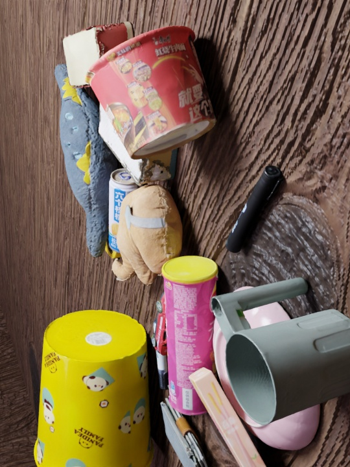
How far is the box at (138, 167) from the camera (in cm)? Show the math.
Edges: (98, 128), (175, 173)
True span across the view ~ 12.9 cm
Span in pixels = sqrt((175 - 98)**2 + (173 - 128)**2) = 89 px
Focal length ~ 590 px
Distance = focal length * true span / span in pixels = 590 * 12.9 / 89 = 85.5 cm
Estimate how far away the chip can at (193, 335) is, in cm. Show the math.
Edges: (189, 255), (189, 414)
True span across the view ~ 21.4 cm
Span in pixels = 414 - 255 = 159 px
Distance = focal length * true span / span in pixels = 590 * 21.4 / 159 = 79.4 cm
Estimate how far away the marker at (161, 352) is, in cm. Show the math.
Edges: (159, 315), (162, 389)
True span across the view ~ 12.5 cm
Span in pixels = sqrt((162 - 159)**2 + (389 - 315)**2) = 74 px
Distance = focal length * true span / span in pixels = 590 * 12.5 / 74 = 99.7 cm
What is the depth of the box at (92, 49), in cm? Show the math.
Edges: (64, 53), (134, 35)
True span across the view ~ 11.3 cm
Span in pixels = sqrt((134 - 64)**2 + (53 - 35)**2) = 72 px
Distance = focal length * true span / span in pixels = 590 * 11.3 / 72 = 92.6 cm
